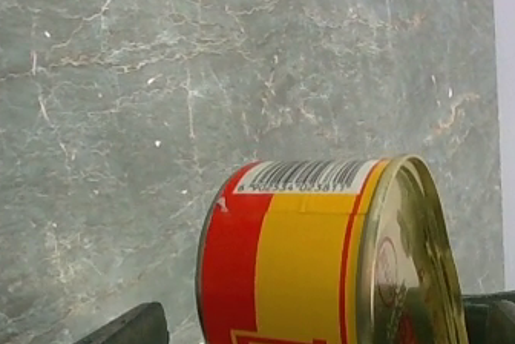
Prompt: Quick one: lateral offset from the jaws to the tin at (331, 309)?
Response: 0.2cm to the right

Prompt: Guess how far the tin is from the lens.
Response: 12.1cm

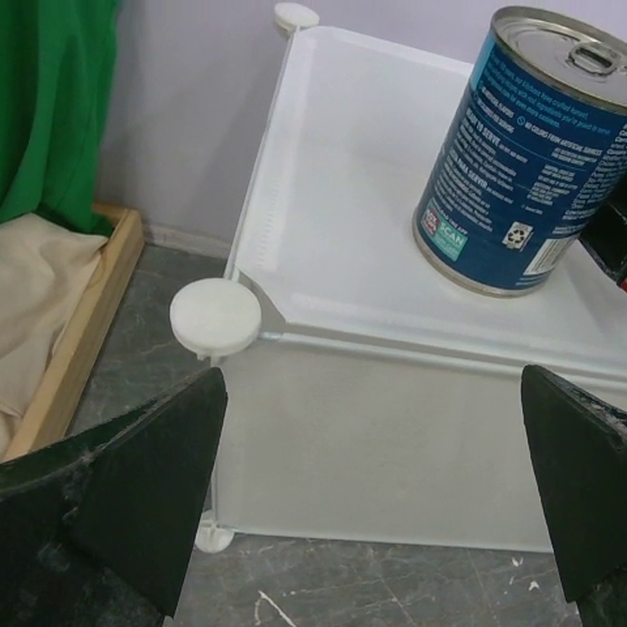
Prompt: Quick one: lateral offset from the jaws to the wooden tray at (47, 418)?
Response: 27.5cm to the left

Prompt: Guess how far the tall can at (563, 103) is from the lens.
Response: 19.4cm

